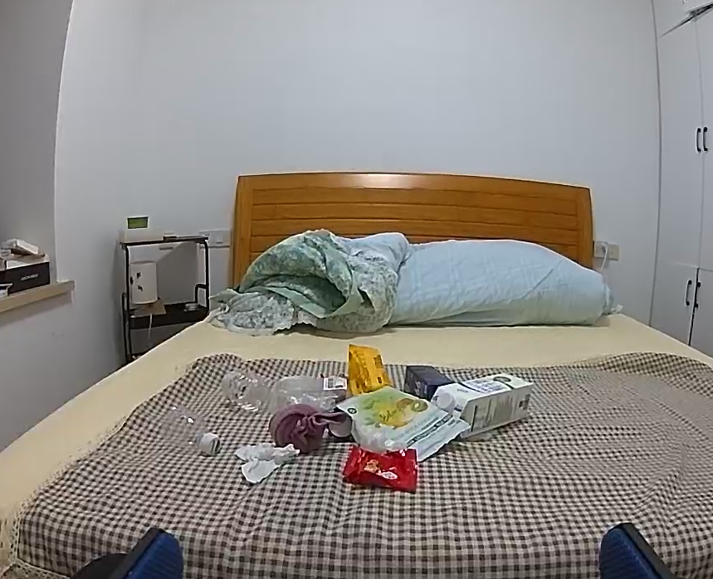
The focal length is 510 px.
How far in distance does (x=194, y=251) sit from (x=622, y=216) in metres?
2.100

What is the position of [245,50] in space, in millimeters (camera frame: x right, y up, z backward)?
(-546, 1190, -2277)

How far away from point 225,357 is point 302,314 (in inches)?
17.58

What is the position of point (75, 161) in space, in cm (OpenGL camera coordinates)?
(-112.5, 56.2, -180.3)

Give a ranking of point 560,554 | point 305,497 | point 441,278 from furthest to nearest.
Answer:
point 441,278
point 305,497
point 560,554

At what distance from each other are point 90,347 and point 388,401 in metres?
1.672

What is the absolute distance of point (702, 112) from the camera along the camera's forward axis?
1.886 m

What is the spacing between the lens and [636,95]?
2295mm

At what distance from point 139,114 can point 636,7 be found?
266.7 centimetres

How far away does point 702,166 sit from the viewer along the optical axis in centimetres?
191.8

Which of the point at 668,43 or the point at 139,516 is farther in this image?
the point at 668,43

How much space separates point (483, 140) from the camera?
91.95 inches

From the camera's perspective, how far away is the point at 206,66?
2281 millimetres

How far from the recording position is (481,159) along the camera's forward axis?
92.32 inches

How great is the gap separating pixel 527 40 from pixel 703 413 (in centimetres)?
210.2

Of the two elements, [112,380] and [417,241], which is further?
[417,241]

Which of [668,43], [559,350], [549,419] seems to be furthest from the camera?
[668,43]

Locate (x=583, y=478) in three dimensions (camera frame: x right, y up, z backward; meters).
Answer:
(0.308, -0.247, -0.607)

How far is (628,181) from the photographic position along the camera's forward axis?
234.3cm

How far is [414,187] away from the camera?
231.0cm

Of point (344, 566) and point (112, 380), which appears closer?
point (344, 566)

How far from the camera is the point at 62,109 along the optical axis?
1670 mm

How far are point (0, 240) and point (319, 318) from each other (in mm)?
1342
